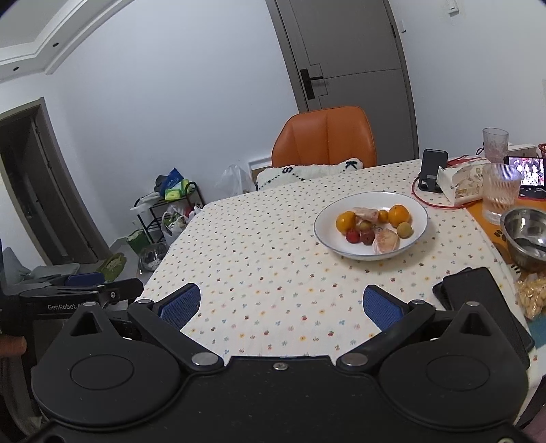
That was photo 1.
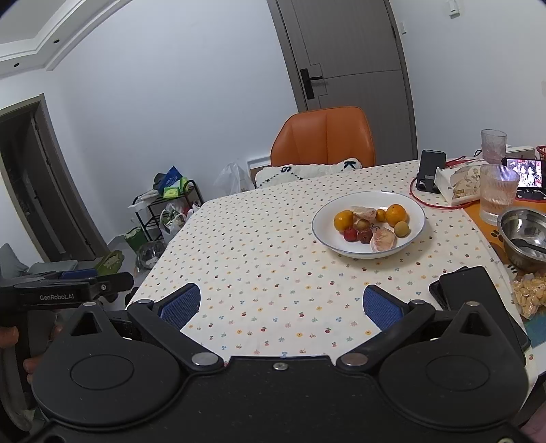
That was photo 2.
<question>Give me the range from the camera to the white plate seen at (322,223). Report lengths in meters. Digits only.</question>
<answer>0.471</answer>
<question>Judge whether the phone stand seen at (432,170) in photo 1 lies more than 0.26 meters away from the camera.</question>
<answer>yes</answer>
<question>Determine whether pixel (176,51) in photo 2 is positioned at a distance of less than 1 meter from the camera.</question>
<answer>no</answer>
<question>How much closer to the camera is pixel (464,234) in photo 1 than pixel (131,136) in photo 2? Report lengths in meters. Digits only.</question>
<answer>1.571</answer>
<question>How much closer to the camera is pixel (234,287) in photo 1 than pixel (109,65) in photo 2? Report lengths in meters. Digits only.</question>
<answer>1.135</answer>
